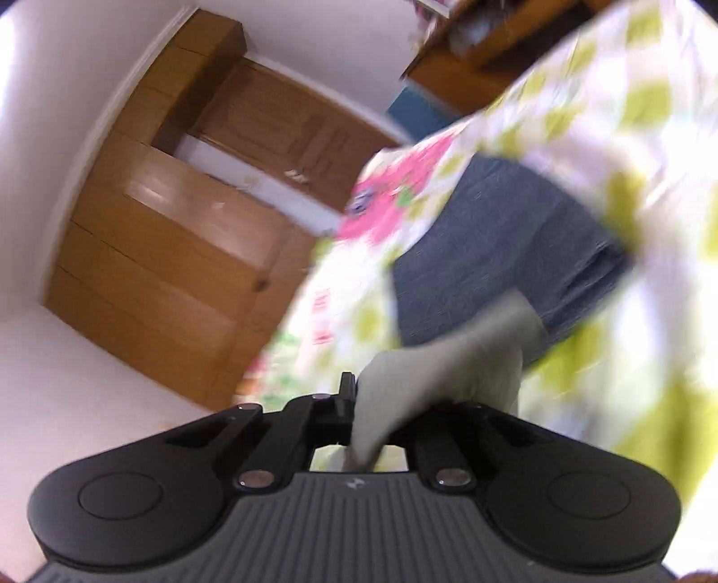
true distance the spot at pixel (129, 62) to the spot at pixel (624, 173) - 3.0 m
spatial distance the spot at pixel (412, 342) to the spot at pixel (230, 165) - 2.8 m
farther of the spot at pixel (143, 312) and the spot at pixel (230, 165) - the spot at pixel (230, 165)
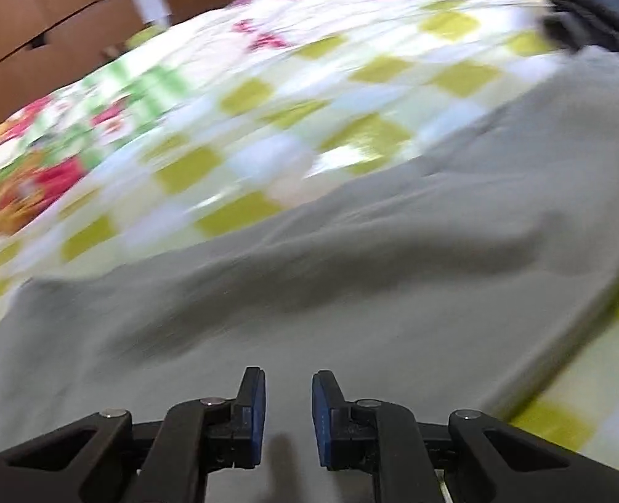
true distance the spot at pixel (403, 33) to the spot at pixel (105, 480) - 0.5 m
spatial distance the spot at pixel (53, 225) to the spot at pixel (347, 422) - 0.4 m
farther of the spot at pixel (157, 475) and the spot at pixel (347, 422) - the spot at pixel (347, 422)
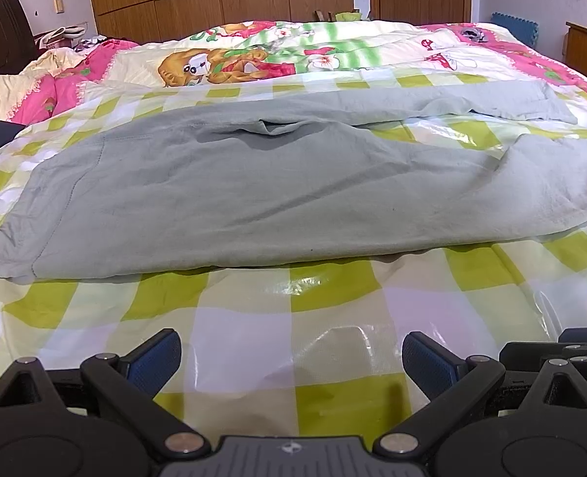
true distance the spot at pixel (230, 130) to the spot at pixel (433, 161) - 0.2 m
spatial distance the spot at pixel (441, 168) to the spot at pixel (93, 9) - 2.5 m
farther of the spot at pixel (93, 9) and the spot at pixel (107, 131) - the spot at pixel (93, 9)
